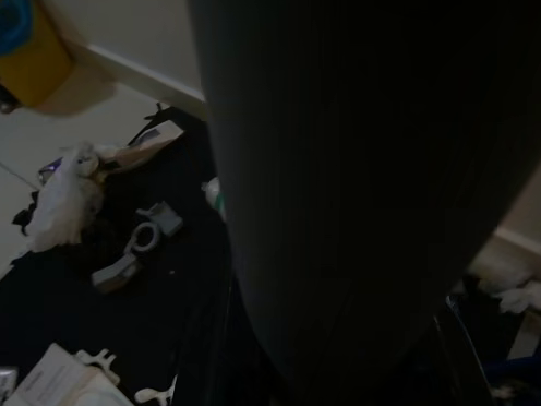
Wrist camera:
* **foreground pick, the surface at (327, 117) vs the surface at (521, 270):** The surface at (327, 117)
* **the surface at (115, 59) to the surface at (213, 0) dist:** 109.5 centimetres
* **distance between the surface at (16, 2) and the surface at (327, 117):** 116.9 centimetres
* **the surface at (231, 303) camera distance:** 7.3 centimetres
* **nearer the camera, the surface at (115, 59) or the surface at (152, 225):** The surface at (152, 225)
* **the surface at (231, 303) / the surface at (152, 225) distance:** 84.5 centimetres
* **the surface at (16, 2) depth estimate:** 97.1 centimetres
* **depth of the surface at (213, 0):** 4.1 centimetres
